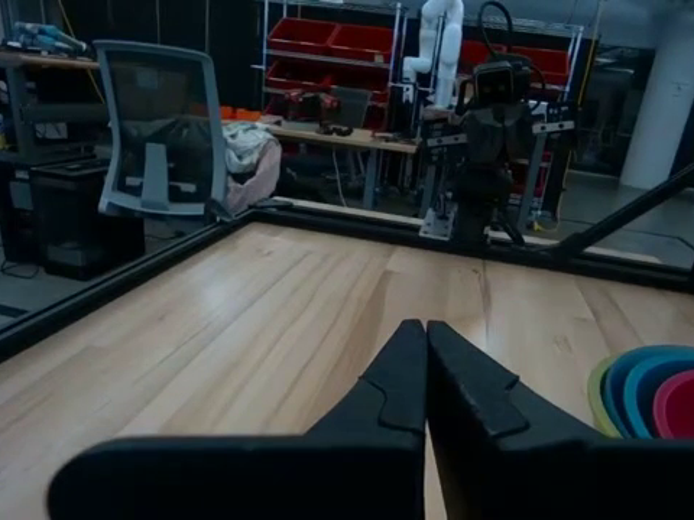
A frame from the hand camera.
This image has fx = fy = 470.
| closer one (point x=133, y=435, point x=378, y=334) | point x=133, y=435 |
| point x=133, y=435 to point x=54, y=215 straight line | 2.296 m |
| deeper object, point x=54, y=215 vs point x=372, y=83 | point x=372, y=83 |
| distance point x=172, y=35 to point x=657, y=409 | 4.571 m |
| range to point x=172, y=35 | 4.052 m |
